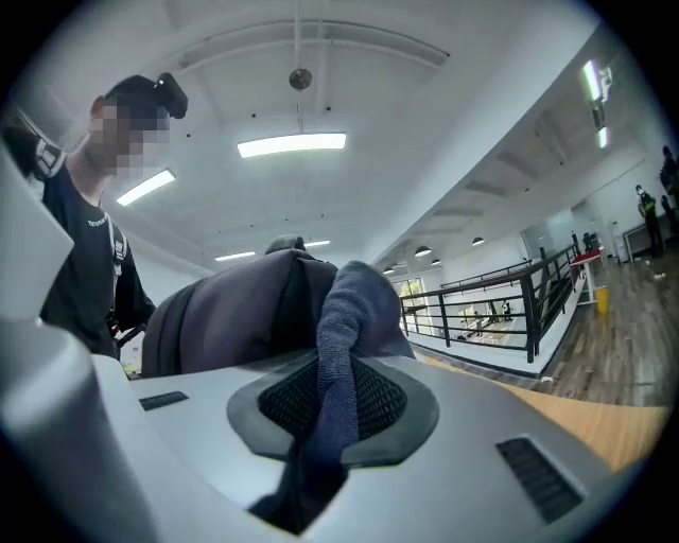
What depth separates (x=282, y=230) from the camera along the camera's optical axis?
4.826 m

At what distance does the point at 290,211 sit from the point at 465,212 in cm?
563.3

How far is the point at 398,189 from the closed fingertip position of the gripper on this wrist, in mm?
3351

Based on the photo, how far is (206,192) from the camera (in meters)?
2.702

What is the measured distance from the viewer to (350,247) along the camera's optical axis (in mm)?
5692

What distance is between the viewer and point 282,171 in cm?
281.2

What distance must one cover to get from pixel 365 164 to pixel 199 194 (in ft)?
11.898

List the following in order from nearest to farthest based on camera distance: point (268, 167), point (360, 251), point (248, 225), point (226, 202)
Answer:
point (268, 167) < point (226, 202) < point (248, 225) < point (360, 251)

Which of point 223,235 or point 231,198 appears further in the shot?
point 223,235

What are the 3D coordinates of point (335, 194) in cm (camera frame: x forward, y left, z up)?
(381.7, 2.7, 188.1)

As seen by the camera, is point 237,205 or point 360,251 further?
point 360,251

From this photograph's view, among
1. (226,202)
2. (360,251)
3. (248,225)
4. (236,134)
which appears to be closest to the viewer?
(236,134)

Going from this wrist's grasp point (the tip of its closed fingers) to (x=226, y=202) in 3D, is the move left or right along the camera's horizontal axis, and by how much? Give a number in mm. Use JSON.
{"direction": "left", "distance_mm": 2597}

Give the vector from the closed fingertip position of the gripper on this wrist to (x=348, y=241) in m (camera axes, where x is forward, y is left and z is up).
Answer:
(5.592, -0.426, 1.063)

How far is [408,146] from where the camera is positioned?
215.0cm

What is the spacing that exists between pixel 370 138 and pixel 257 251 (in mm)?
4613

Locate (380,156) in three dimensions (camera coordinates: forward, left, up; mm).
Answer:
(2729, -859, 2232)

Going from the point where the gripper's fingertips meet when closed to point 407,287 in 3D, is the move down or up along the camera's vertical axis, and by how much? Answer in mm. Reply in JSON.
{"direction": "down", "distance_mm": 720}

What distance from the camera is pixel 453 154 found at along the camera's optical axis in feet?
4.797

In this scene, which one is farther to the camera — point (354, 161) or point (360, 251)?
point (360, 251)

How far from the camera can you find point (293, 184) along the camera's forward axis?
10.594ft

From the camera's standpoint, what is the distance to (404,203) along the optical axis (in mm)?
2723

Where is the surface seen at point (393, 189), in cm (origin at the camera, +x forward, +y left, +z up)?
(295.4, -113.8, 162.2)

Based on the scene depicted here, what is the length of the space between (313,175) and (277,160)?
0.824 meters

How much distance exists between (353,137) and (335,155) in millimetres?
496

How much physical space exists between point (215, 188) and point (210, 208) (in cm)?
77.8

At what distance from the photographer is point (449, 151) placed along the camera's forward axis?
1.503 metres
